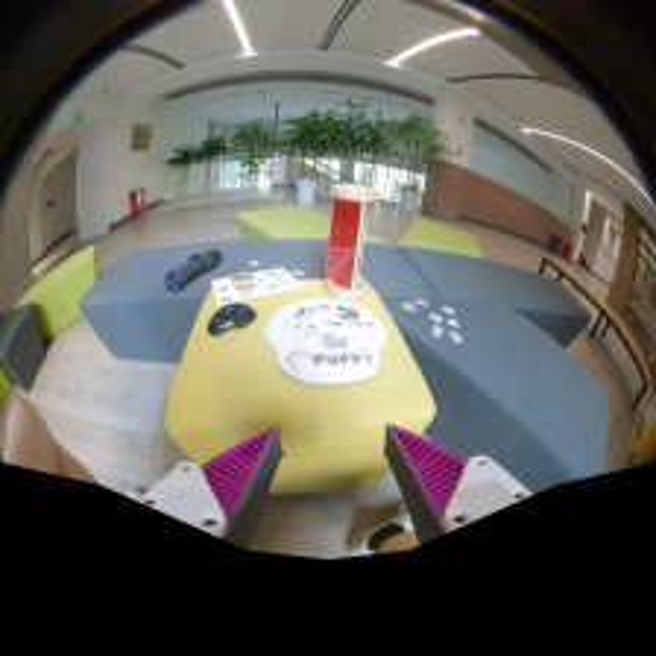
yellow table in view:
yes
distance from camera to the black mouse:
46 centimetres
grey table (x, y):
(147, 294)
